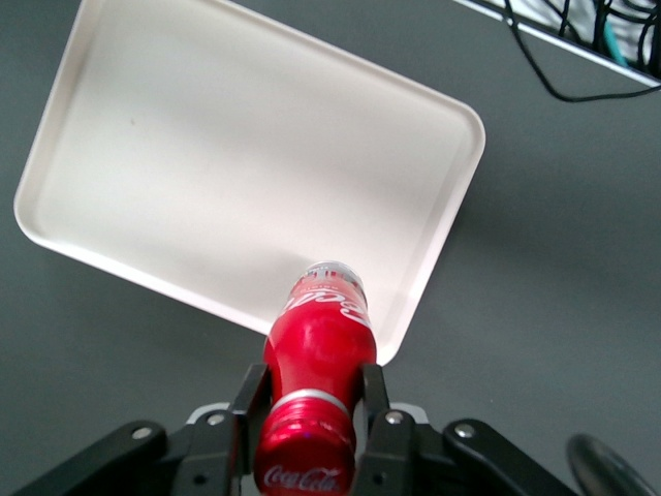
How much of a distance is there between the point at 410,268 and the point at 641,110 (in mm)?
268

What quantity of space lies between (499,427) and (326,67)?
390 millimetres

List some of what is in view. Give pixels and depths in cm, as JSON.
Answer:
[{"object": "bottle", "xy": [318, 352], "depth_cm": 13.8}, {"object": "tray", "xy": [208, 155], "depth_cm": 36.9}]

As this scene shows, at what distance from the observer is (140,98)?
36.3 cm

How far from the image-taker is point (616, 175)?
1.254 feet

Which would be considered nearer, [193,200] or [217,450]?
[217,450]

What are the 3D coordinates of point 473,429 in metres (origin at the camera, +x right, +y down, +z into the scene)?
(0.034, 0.044, 0.097)

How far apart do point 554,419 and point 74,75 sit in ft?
1.861

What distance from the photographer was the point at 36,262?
0.372 metres

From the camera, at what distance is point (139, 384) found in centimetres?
38.5

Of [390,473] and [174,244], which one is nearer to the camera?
[390,473]

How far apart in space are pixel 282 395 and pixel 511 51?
382 mm

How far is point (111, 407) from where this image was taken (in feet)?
1.265

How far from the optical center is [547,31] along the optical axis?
1.219 ft

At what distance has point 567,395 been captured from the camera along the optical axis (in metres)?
0.399

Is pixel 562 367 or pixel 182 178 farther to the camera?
pixel 562 367

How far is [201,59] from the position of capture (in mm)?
361

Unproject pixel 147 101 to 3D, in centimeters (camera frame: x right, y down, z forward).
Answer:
(-17.3, -13.5, 36.3)
